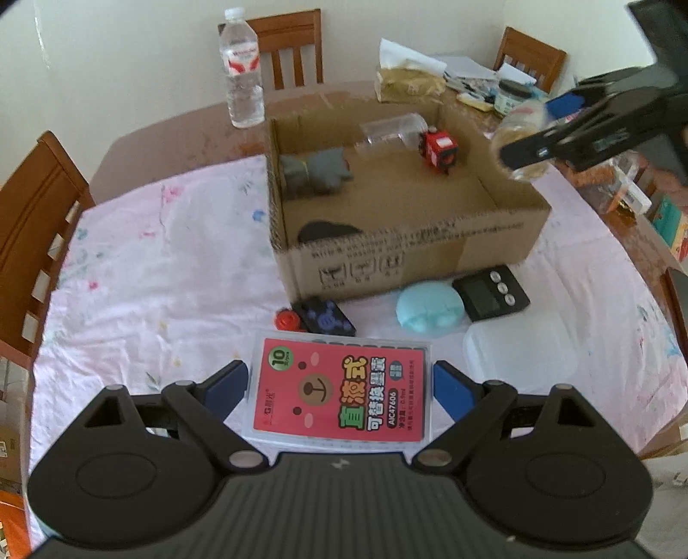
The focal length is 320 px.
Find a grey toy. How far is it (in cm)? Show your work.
Location: (323, 173)
Edge pixels: (284, 177), (349, 168)
Apparent size = √((349 - 284)² + (177 - 168)²) = 66 px
Real size ≈ 6.8 cm
Depth = focal length · real size / apparent size = 320 · 6.8 / 66 = 33.0 cm
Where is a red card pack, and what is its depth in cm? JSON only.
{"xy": [361, 391], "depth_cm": 13.8}
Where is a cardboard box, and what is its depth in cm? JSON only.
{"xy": [404, 195], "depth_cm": 35.1}
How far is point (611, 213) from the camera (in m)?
0.369
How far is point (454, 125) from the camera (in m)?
0.376
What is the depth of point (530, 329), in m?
0.215
